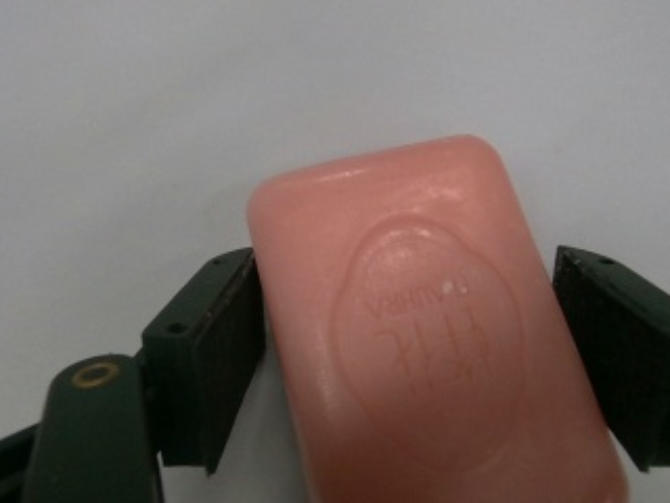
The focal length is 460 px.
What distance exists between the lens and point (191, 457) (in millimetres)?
68

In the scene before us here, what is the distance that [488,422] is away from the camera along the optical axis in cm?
7.6

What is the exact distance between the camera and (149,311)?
0.11m

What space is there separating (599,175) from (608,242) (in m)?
0.02

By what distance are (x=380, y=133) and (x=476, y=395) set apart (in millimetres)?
72

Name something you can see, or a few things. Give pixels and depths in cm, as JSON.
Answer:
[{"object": "pink soap bar", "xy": [428, 323], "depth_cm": 8.0}]

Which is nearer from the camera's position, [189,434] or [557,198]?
[189,434]

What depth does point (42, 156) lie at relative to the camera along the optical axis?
119 mm

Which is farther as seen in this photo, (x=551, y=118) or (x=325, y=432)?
(x=551, y=118)

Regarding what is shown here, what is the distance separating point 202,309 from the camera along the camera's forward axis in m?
0.07

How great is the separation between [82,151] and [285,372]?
3.22 inches

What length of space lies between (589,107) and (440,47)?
45mm

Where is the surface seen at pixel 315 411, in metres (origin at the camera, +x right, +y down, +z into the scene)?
(-0.003, 0.027, 0.078)

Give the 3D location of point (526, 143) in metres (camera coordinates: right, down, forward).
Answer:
(0.051, -0.029, 0.119)

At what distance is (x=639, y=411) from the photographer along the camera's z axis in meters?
0.07

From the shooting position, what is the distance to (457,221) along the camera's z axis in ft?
0.28

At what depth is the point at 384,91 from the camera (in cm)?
12.4
